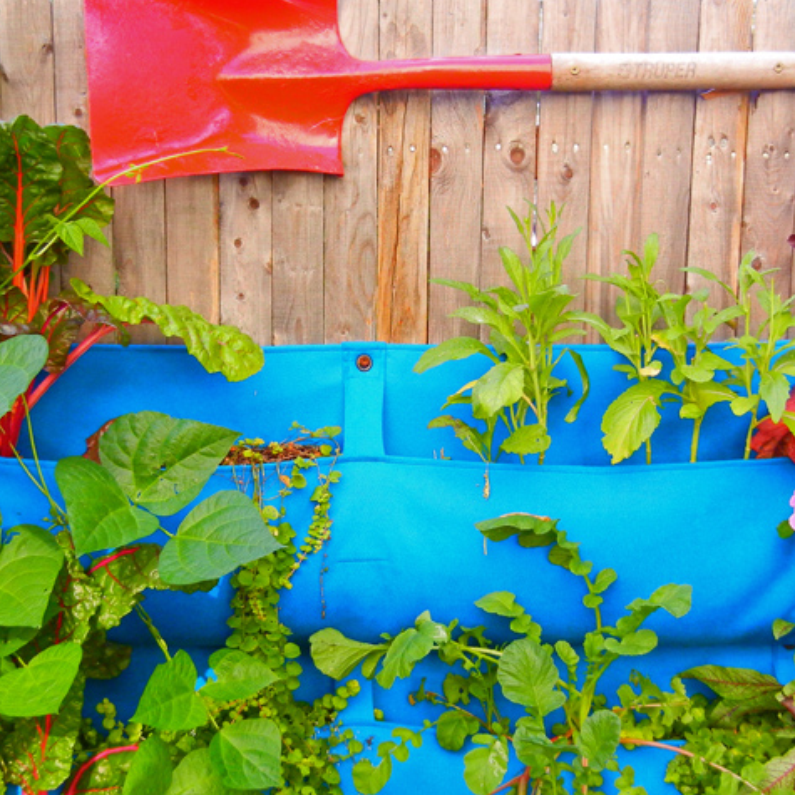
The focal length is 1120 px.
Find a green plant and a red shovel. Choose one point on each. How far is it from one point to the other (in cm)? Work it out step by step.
Green plant: at (516, 350), depth ~ 125.6 cm
Red shovel: at (305, 81), depth ~ 134.8 cm
Difference across the image ~ 41.4 cm
Depth difference = 134.8 - 125.6 = 9.2 cm
Total distance = sqrt(difference across the image**2 + depth difference**2) = sqrt(41.4**2 + 9.2**2) = 42.4 cm
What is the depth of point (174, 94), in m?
1.350
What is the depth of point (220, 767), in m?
1.136
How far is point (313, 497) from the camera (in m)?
1.285
